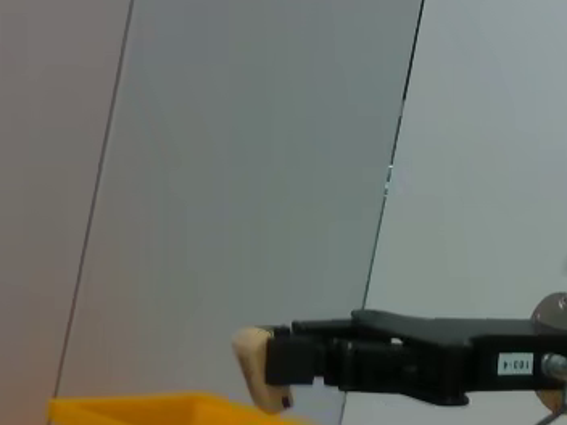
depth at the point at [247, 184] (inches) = 29.9
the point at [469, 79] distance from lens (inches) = 37.3
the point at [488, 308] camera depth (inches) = 35.9
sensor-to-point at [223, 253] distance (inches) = 29.3
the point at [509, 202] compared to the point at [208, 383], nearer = point at [208, 383]
